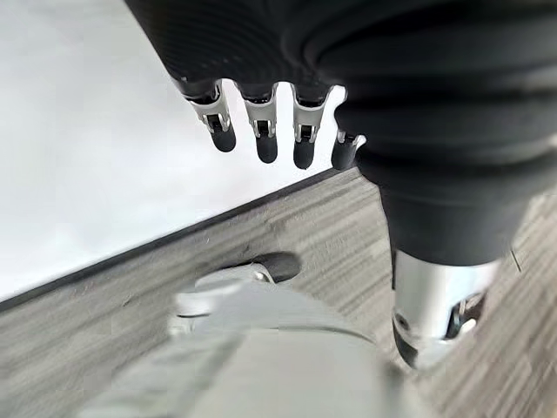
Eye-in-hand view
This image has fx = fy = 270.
<question>Is point (x=429, y=286) at less than 0.053 metres from the camera?
a) No
b) Yes</question>
<answer>a</answer>
<question>At what distance from the camera does point (x=36, y=195) appear?
a) 0.157 metres
b) 0.305 metres
c) 0.591 metres</question>
<answer>b</answer>
<question>depth from camera for point (x=328, y=297)
a) 1.258 metres
b) 0.661 metres
c) 0.347 metres</question>
<answer>b</answer>
<question>Compute the depth of point (x=126, y=290) in camera coordinates.
a) 0.494 metres
b) 0.330 metres
c) 0.220 metres
d) 0.147 metres</question>
<answer>a</answer>
<question>i need the depth for point (x=518, y=356)
a) 1.780 metres
b) 0.943 metres
c) 6.341 metres
d) 3.360 metres</question>
<answer>b</answer>
<question>i need the depth for point (x=149, y=255)
a) 0.521 metres
b) 0.256 metres</question>
<answer>a</answer>
